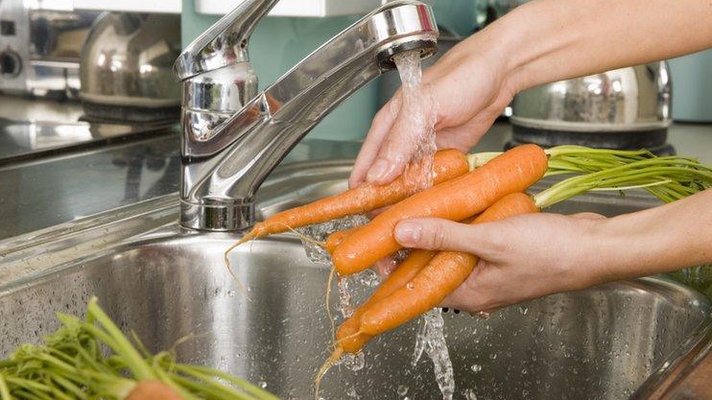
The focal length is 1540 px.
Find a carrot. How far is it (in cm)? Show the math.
Position in the image: (357, 199)
Edge pixels: (240, 241), (466, 162)
Apparent size = sqrt((466 - 240)^2 + (241 - 162)^2) = 239 px
Actual size ≈ 19.1 cm
Depth = focal length * actual size / apparent size = 1540 * 19.1 / 239 = 123.1 cm
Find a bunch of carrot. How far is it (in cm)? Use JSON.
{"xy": [468, 202], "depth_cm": 119.7}
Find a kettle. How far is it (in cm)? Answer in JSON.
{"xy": [597, 97], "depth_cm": 178.8}
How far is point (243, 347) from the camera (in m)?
1.237
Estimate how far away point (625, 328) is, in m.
1.204
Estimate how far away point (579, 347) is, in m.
1.222
